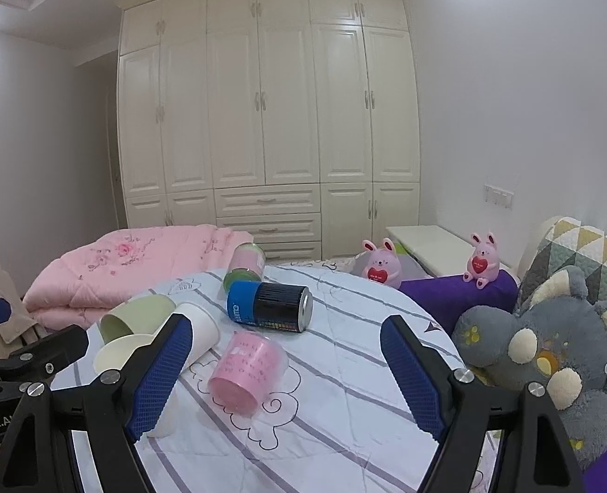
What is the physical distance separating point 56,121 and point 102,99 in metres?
0.923

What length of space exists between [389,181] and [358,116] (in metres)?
0.538

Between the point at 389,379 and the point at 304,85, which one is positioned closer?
the point at 389,379

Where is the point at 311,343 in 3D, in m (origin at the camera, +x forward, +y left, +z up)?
(0.360, -0.012, -0.126)

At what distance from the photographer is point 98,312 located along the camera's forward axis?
82.1cm

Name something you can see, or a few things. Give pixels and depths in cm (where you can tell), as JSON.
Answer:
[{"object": "pink cup", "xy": [249, 373], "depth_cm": 24.2}, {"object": "upright cup", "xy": [123, 353]}]

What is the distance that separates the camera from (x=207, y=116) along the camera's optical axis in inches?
72.98

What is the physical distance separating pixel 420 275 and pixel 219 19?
86.91 inches

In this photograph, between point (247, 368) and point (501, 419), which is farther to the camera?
point (247, 368)

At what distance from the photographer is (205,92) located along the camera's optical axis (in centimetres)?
179.6

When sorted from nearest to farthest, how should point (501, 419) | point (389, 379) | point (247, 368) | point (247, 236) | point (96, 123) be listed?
1. point (501, 419)
2. point (247, 368)
3. point (389, 379)
4. point (247, 236)
5. point (96, 123)

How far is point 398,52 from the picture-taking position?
1753 mm

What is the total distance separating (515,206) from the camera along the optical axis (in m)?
1.026

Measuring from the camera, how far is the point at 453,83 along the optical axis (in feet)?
4.458

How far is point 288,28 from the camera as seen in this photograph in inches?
65.80

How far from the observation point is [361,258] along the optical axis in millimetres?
1472

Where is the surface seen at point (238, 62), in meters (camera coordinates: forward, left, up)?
(1.740, 0.450, 1.336)

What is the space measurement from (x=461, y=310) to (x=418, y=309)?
42.4 centimetres
